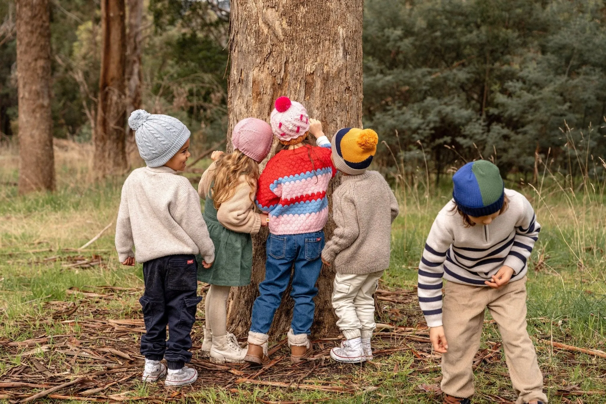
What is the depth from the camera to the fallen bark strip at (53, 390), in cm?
327.1
